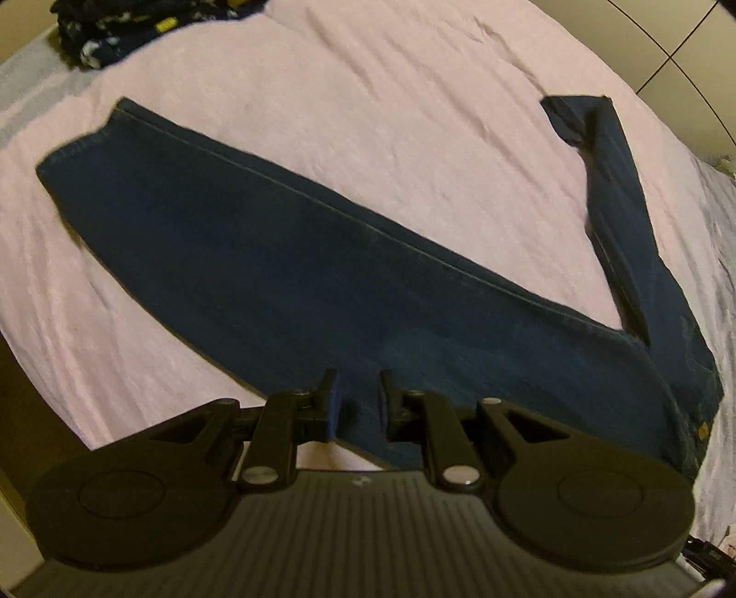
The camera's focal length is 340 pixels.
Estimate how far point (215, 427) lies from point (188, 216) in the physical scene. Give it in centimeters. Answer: approximately 21.6 centimeters
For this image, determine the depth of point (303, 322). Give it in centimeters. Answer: approximately 23.6 centimeters
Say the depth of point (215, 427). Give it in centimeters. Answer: approximately 8.0 centimeters
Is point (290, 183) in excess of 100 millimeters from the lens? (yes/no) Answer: yes
